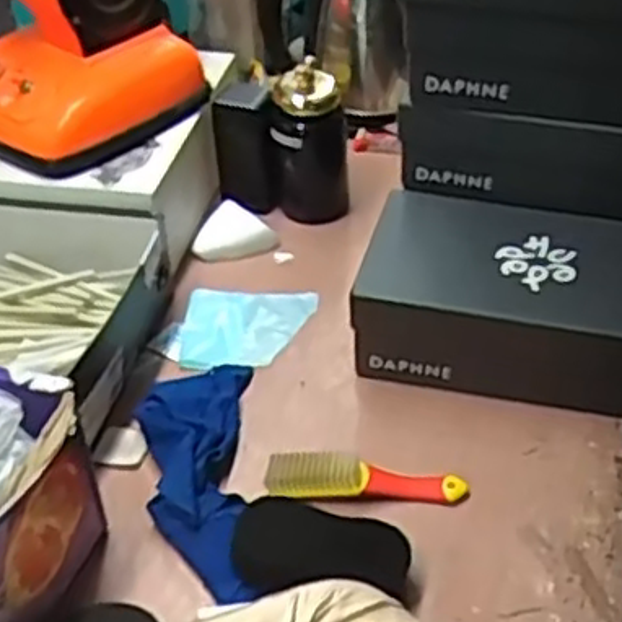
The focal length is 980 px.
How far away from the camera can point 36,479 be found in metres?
0.627

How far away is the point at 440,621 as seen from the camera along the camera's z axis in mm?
686

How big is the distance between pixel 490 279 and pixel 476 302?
0.140ft

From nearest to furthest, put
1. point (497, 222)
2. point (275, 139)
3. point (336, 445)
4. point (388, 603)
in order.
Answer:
point (388, 603) → point (336, 445) → point (497, 222) → point (275, 139)

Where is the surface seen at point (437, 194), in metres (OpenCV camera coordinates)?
(0.119, -0.109, 0.917)

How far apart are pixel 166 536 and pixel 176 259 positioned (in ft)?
1.075

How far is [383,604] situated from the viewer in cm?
61.9

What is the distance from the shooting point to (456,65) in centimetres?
83.4

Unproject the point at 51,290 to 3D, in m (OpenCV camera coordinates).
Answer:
(-0.238, -0.018, 0.940)

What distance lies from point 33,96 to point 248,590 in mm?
501

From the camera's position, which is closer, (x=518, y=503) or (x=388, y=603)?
(x=388, y=603)

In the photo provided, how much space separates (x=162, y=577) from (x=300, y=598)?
153mm

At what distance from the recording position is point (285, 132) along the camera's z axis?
0.997 meters

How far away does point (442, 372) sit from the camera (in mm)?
847

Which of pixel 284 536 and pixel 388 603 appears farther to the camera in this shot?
pixel 284 536

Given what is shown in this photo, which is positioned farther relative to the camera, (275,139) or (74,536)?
(275,139)

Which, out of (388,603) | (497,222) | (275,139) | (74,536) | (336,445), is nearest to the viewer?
(388,603)

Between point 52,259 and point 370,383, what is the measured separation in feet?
1.101

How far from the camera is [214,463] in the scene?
78.0 cm

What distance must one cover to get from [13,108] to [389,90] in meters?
0.454

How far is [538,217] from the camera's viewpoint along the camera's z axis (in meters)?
0.898

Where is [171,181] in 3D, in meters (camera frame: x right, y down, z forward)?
(-0.136, -0.127, 0.997)

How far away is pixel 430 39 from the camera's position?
822 mm
